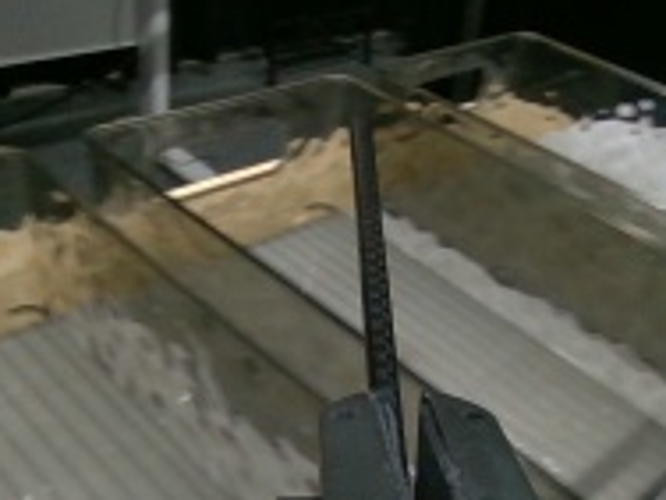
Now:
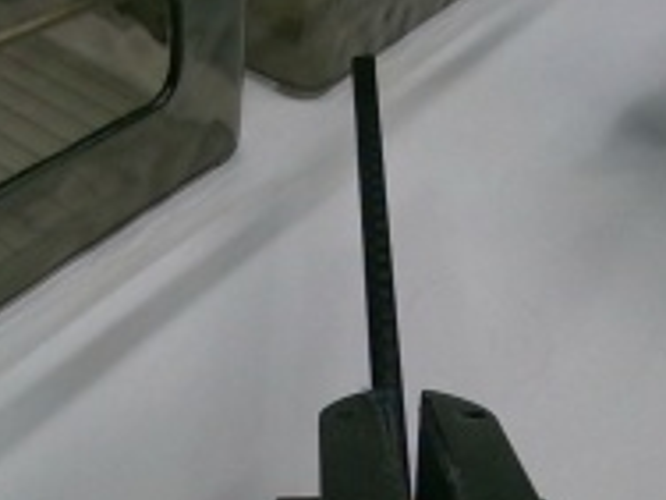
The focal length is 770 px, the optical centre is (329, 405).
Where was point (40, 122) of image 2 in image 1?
[582, 429]
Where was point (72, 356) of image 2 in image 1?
out of view
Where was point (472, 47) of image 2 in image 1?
out of view
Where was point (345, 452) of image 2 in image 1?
on the gripper
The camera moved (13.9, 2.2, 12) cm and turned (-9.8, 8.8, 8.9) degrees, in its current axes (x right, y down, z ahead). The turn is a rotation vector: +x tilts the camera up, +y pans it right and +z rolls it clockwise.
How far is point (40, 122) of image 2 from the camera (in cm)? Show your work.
Match in image 1: (582, 429)
Lens distortion: small
Without the rotation = (582, 429) rotated by (9.8, -8.8, -8.9) degrees = (449, 269)
Shift in x = 449 - 40 = 409 px
Pixels from centre = 449 - 329 = 120 px
Depth = (focal length * move right - pixels from centre * move ahead) / shift = (770 * 13.9 - 120 * 12) / 409 = (10703 - 1440) / 409 = 9263 / 409 = 22.6 cm
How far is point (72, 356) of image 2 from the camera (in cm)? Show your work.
Match in image 1: out of view, so can't triangulate
Depth by eye: about 17.6 cm
